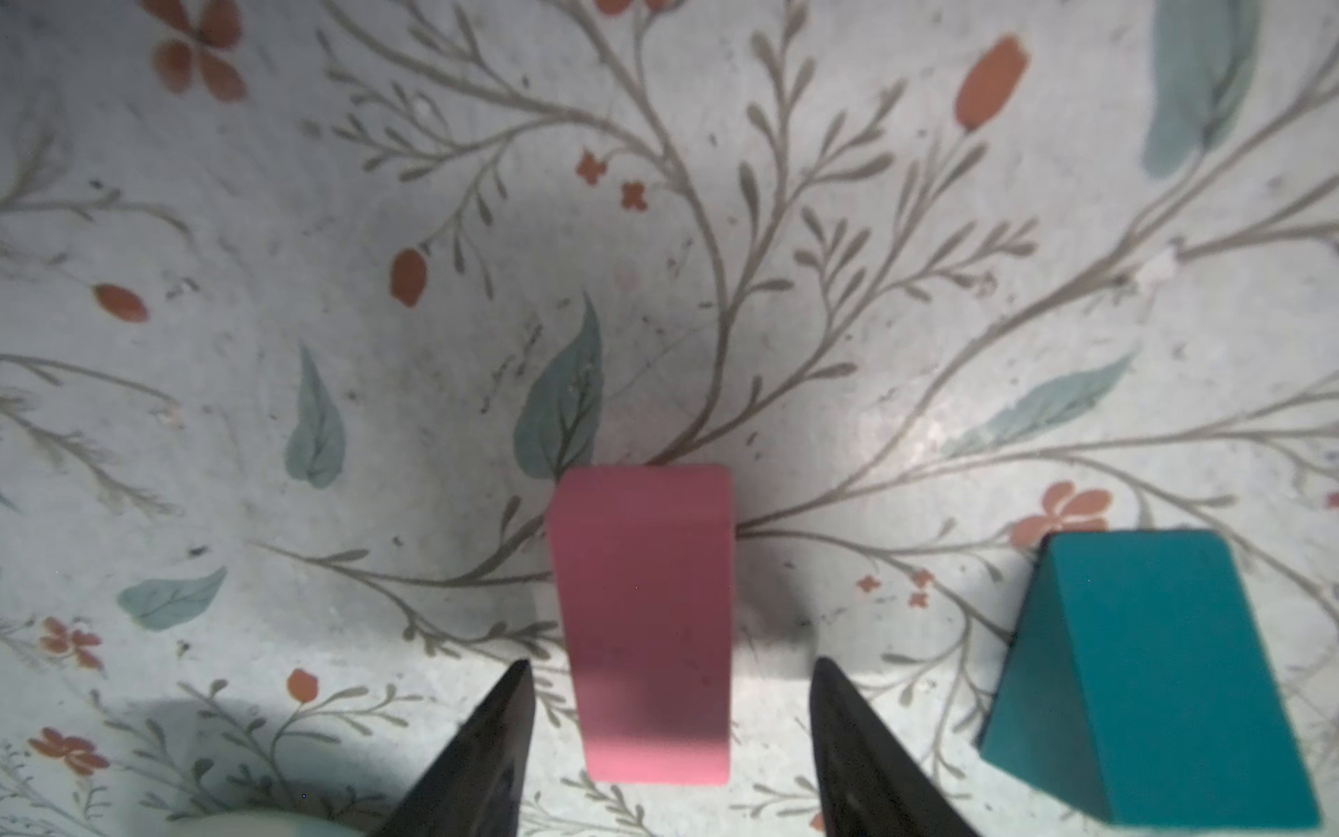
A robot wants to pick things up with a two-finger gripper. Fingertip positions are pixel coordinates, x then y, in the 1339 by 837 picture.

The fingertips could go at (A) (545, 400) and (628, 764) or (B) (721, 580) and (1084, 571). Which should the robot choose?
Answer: A

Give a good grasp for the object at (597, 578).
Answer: [[524, 611], [787, 619]]

